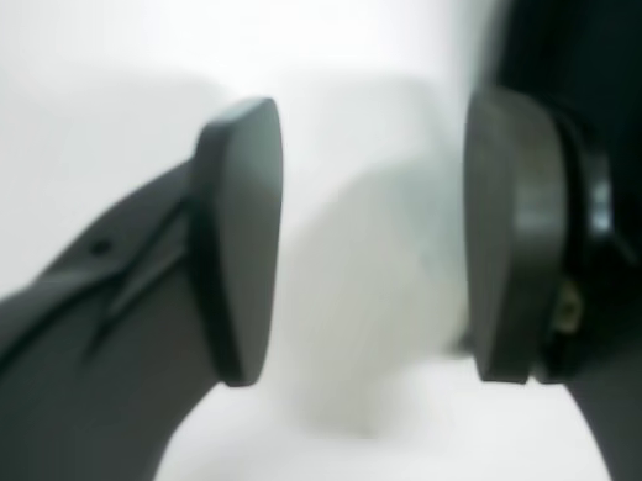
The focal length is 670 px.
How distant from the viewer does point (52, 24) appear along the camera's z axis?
15.8 cm

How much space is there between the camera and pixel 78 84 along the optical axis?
162 mm

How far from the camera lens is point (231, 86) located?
0.507ft

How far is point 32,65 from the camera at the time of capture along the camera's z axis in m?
0.16

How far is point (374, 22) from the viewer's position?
14.3 cm
